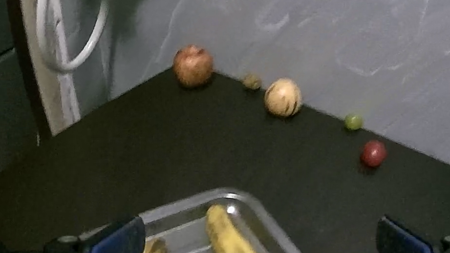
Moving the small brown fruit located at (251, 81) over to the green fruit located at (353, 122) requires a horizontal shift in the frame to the right.
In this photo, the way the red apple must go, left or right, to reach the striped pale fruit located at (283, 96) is right.
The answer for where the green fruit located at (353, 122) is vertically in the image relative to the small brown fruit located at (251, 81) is down.
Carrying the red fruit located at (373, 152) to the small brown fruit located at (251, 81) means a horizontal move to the left in the frame.
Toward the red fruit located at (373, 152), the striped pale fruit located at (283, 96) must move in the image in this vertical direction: down.
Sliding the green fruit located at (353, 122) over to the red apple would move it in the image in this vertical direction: up.
